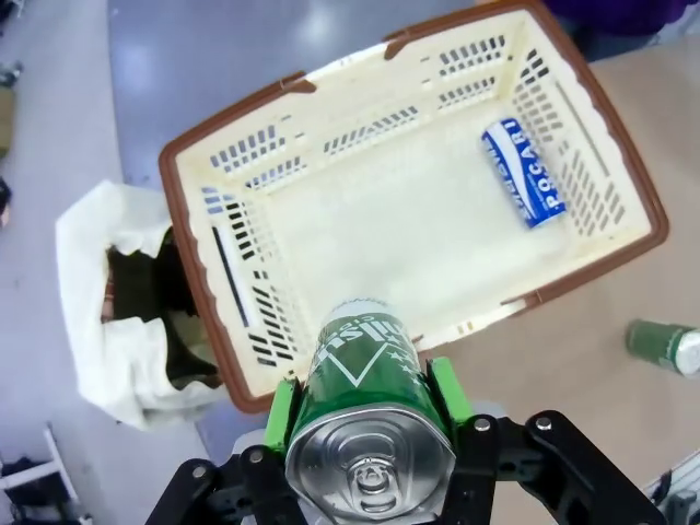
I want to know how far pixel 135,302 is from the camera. 75.4 cm
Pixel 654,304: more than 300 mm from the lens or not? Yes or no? yes
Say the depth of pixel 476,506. 7.5 cm
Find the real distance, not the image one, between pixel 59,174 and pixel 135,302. 135.7 cm
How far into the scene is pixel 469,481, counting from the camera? 8.0 cm
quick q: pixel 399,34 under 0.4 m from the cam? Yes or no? yes
